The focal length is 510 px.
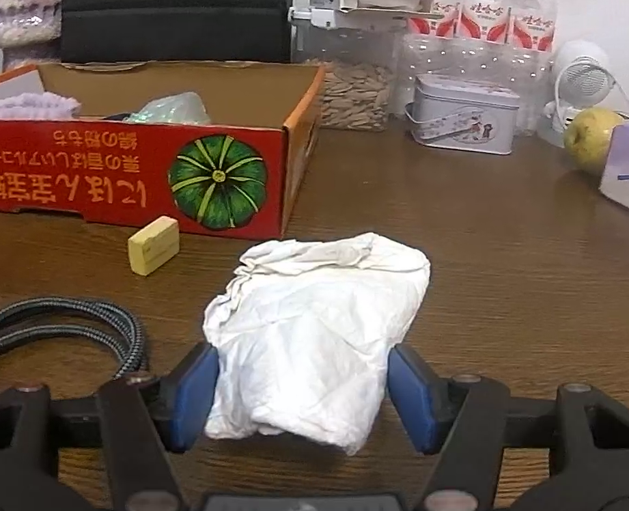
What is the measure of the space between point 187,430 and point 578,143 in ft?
1.567

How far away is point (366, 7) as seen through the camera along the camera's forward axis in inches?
16.92

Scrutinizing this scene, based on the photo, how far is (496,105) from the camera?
469 mm

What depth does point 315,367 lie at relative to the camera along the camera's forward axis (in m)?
0.131

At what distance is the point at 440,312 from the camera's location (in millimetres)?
255

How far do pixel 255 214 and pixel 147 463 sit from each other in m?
0.234

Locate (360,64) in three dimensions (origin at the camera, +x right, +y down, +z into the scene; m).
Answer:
(0.047, -0.194, 0.492)

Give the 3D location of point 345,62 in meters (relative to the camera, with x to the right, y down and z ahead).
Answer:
(0.033, -0.196, 0.491)

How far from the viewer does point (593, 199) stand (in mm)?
403

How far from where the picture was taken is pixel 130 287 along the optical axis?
25.4cm

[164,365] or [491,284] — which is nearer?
[164,365]

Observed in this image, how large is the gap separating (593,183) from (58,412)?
1.601ft

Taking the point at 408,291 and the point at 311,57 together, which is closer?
the point at 408,291

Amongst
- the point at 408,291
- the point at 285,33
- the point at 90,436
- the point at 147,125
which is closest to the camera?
the point at 90,436

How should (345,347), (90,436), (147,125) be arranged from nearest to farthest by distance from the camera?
(90,436), (345,347), (147,125)

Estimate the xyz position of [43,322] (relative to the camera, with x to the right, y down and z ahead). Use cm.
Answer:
(-12.9, 3.3, 21.7)

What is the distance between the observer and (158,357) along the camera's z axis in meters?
0.211

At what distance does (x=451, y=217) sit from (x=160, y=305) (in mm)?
212

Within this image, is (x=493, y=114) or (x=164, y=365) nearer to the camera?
(x=164, y=365)

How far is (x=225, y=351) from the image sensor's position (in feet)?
0.469

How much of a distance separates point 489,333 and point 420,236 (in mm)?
101

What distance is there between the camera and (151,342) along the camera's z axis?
0.219 meters

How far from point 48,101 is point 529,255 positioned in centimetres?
40.7
